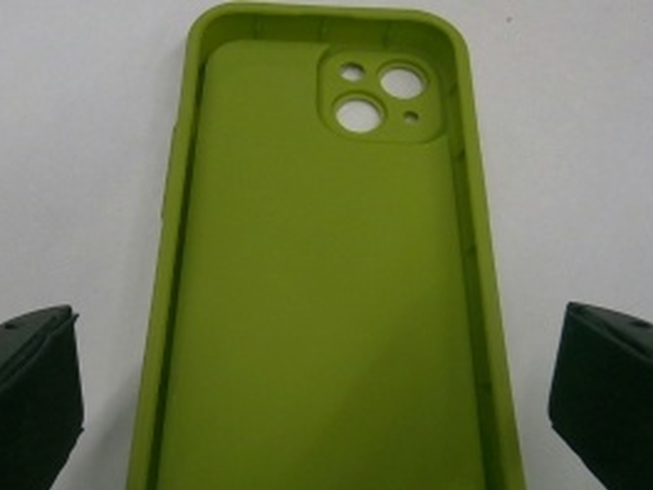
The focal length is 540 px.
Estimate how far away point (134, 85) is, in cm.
15.3
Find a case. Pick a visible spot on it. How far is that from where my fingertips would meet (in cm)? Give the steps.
Where the fingertips would meet: pixel (303, 332), depth: about 11.4 cm
Case: pixel (327, 347), depth: about 12.2 cm
Ahead = object depth - fingertip depth = 12.2 - 11.4 = 0.8 cm
Right of the fingertips: about 0.6 cm
Down from the fingertips: about 0.4 cm
Total distance = sqrt(ahead^2 + right^2 + down^2) = sqrt(0.8^2 + 0.6^2 + 0.4^2) = 1.1 cm
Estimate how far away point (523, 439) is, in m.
0.116
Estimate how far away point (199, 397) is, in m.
0.117
